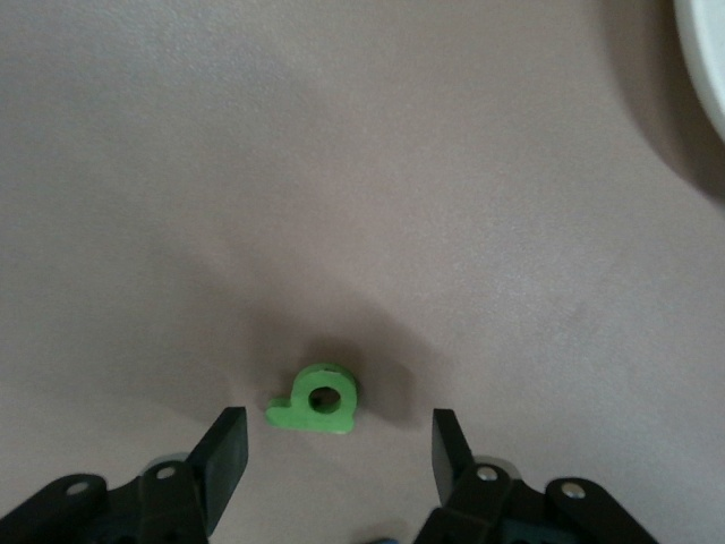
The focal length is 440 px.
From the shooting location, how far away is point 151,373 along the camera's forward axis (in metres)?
0.159

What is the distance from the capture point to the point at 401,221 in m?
0.154

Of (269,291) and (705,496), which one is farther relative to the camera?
(705,496)

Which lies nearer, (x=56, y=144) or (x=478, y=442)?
(x=56, y=144)

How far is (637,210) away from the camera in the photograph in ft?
0.517

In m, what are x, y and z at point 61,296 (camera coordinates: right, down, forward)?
(-0.107, 0.007, 0.153)

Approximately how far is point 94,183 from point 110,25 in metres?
0.050

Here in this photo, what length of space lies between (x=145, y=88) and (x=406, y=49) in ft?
0.283

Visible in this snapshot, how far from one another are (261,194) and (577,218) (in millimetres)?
112

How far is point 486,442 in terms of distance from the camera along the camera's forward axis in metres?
0.171

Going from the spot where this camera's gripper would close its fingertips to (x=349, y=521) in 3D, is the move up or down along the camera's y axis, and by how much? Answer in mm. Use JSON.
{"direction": "down", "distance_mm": 36}

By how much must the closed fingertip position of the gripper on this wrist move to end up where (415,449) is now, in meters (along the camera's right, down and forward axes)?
(0.029, 0.005, 0.006)

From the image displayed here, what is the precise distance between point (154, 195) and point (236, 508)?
122 mm

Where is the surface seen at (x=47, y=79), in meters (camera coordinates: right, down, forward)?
(-0.103, -0.063, 0.140)

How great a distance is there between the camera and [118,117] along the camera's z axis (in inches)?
5.64

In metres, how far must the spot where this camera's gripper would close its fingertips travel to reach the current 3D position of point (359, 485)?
0.022

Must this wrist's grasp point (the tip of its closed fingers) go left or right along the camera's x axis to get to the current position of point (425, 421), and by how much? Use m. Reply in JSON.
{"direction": "right", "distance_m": 0.033}

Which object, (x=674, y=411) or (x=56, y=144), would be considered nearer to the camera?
(x=56, y=144)

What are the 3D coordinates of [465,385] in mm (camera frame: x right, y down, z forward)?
(38, 41, 166)

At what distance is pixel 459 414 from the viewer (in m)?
0.168

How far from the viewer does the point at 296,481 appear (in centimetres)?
17.0

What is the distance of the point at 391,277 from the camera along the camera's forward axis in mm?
158

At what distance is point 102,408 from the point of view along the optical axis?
0.527ft

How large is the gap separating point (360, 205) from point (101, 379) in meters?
0.113

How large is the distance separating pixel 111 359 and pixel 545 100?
0.178 meters
